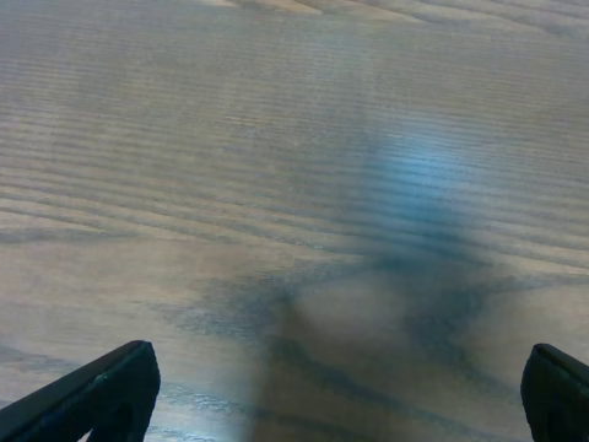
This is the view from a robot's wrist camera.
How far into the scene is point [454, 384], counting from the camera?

About 17.7 centimeters.

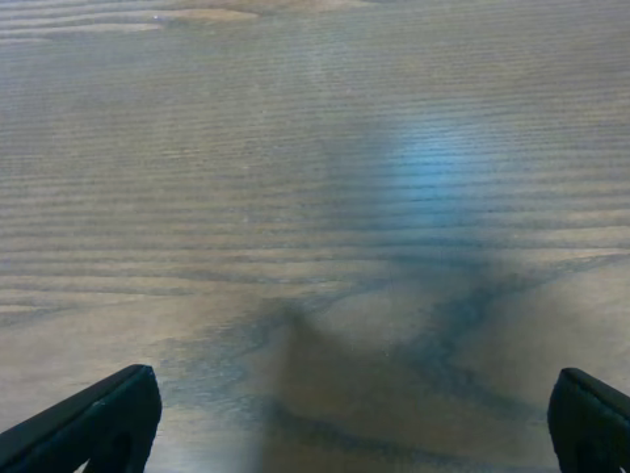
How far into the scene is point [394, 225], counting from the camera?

About 19.8 centimeters.

